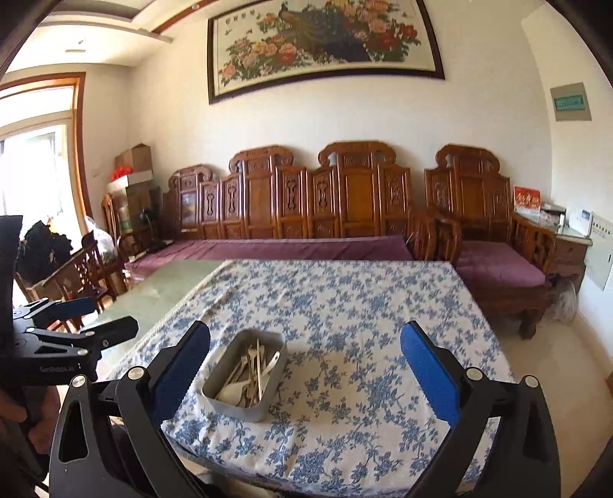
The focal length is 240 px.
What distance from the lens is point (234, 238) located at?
1.778 m

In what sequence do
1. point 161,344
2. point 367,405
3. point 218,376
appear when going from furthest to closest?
point 161,344 → point 218,376 → point 367,405

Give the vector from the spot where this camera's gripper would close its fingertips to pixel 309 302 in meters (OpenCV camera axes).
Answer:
(0.012, 0.097, 0.577)

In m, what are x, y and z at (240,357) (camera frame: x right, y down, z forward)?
(-0.153, 0.234, 0.510)

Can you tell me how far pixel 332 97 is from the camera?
1.345m

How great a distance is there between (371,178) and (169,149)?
1.821 m

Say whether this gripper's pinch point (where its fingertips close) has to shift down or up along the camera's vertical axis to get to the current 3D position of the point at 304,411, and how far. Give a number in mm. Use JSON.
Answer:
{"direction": "down", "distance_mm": 245}

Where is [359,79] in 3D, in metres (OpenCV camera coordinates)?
(0.373, -1.226, 1.247)

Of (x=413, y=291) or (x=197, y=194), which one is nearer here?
(x=413, y=291)

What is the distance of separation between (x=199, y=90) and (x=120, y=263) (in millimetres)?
1627

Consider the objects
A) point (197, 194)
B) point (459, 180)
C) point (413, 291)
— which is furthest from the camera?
point (197, 194)

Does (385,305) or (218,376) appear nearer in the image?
(218,376)

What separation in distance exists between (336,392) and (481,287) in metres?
0.879

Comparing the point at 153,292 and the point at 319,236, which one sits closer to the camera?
the point at 153,292

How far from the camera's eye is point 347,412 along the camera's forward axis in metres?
0.359

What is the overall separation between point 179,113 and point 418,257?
88.03 inches

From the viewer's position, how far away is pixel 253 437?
31.8 cm

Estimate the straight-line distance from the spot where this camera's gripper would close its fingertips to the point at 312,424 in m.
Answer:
0.332

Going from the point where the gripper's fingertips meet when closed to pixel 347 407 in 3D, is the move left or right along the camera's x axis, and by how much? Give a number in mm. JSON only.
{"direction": "right", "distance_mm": 77}

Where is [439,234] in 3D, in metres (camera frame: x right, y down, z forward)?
(0.661, -0.120, 1.025)

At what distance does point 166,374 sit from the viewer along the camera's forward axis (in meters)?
0.071

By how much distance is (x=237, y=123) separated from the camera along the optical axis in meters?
1.567

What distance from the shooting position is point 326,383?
42.9cm

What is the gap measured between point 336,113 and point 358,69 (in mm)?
380

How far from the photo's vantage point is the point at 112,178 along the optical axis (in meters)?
1.622

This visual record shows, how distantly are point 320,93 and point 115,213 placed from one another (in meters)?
1.943

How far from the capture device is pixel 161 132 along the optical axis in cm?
173.7
